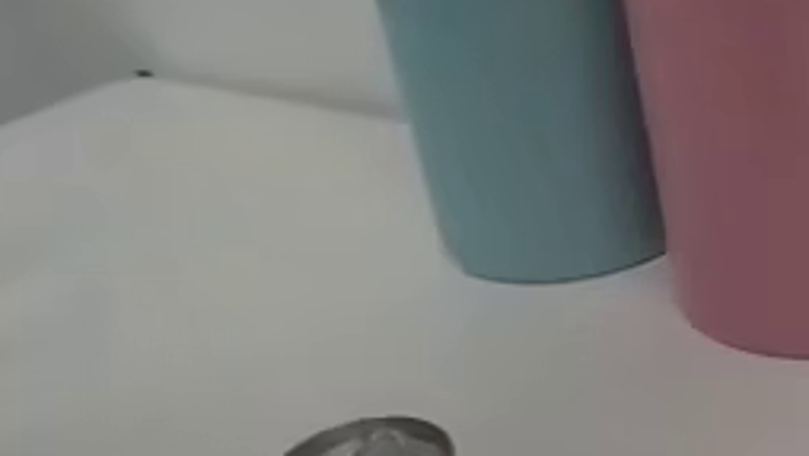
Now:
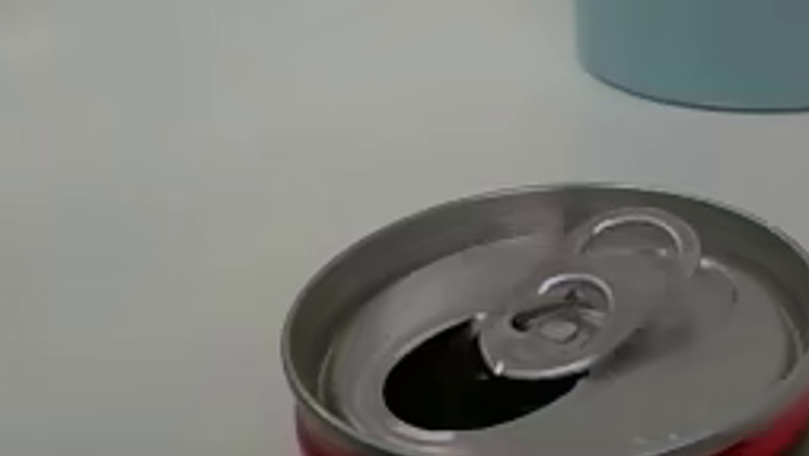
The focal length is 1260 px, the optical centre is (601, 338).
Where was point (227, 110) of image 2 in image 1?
[200, 321]
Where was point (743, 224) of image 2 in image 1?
[429, 429]
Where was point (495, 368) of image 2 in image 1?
out of view
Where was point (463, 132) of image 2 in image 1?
[362, 320]
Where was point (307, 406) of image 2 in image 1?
out of view
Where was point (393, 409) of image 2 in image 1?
out of view
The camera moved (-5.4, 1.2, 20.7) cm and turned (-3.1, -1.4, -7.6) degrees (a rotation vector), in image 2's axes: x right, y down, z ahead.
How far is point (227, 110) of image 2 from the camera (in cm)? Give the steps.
Match in image 1: (200, 321)
Lens distortion: small
Without the rotation = (200, 321) rotated by (3.1, 1.4, 7.6) degrees = (243, 203)
Disparity in y = 203 − 110 = 93 px
Pixels from centre = 203 − 338 = -135 px
Depth = (focal length × move down − pixels from centre × move ahead) / disparity = (1260 × 1.2 − (-135) × 20.7) / 93 = (1512 − (-2794.5)) / 93 = 4306.5 / 93 = 46.3 cm
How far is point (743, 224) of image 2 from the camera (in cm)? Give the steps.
Match in image 1: (429, 429)
Lens distortion: small
Without the rotation = (429, 429) rotated by (3.1, 1.4, 7.6) degrees = (455, 339)
Disparity in x = 455 − 743 = -288 px
Pixels from centre = 455 − 601 = -146 px
Depth = (focal length × move right − pixels from centre × move ahead) / disparity = (1260 × (-5.4) − (-146) × 20.7) / (-288) = (-6804 − (-3022.2)) / (-288) = -3781.8 / (-288) = 13.1 cm
